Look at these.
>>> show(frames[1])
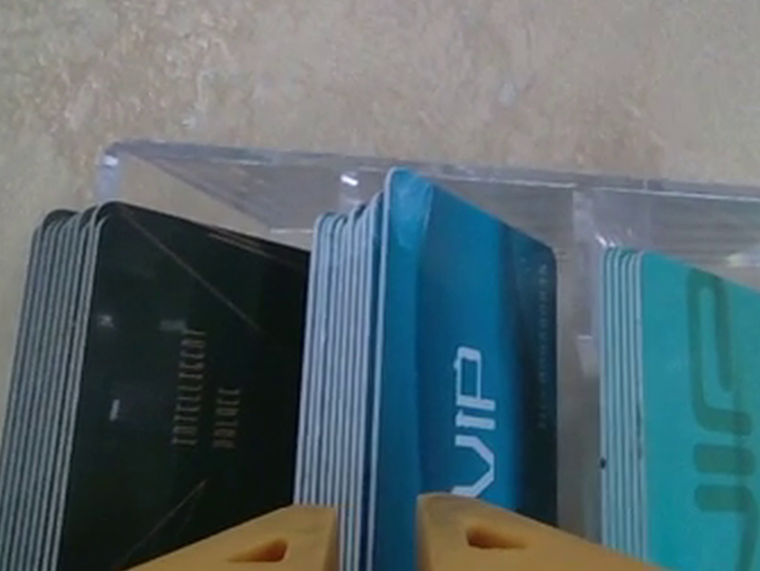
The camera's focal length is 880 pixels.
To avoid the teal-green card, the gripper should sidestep left.
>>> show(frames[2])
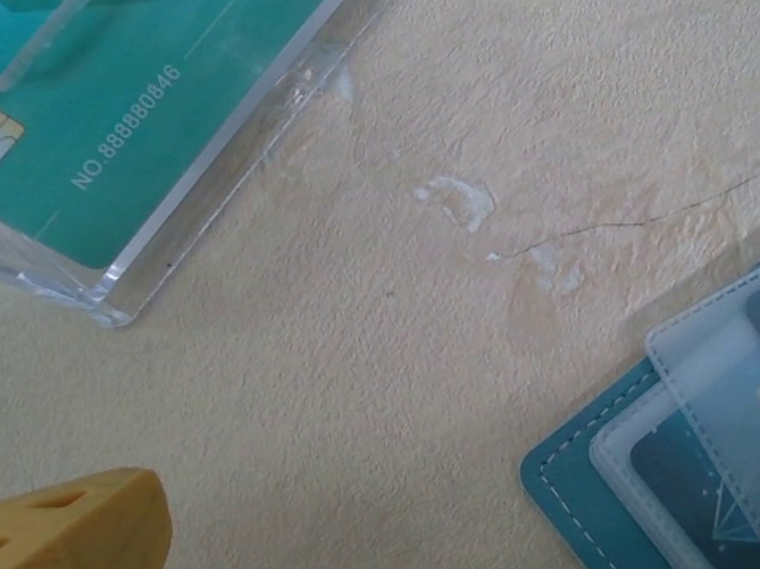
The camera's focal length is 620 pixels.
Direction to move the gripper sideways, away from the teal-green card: right.
